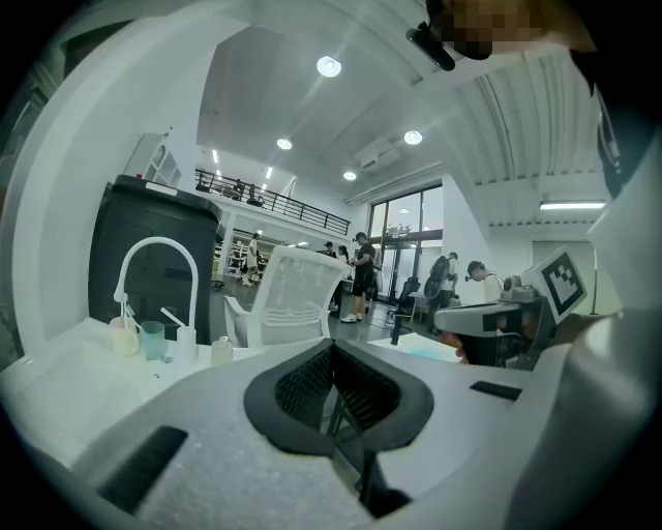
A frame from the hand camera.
Operator: Find an arched faucet and give the pixel.
Robot: <194, 275>
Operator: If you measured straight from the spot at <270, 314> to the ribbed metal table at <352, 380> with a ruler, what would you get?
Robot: I can't see the ribbed metal table here.
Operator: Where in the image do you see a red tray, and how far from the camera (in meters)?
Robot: I can't answer that: there isn't a red tray in the photo.
Operator: Is it the case that the spot at <393, 148> is closer to the camera than the spot at <310, 215>? (Y/N)
Robot: Y
